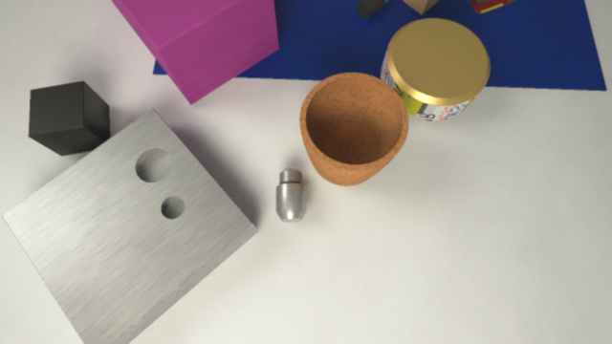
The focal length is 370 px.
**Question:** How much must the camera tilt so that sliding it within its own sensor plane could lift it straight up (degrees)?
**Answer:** Roughly 71 deg

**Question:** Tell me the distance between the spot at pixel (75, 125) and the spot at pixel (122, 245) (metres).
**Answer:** Roughly 0.099 meters

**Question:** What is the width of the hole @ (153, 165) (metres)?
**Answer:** Roughly 0.027 meters

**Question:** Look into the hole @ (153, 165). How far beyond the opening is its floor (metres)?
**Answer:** Roughly 0.009 meters

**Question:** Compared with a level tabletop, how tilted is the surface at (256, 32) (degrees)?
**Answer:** Roughly 90 deg

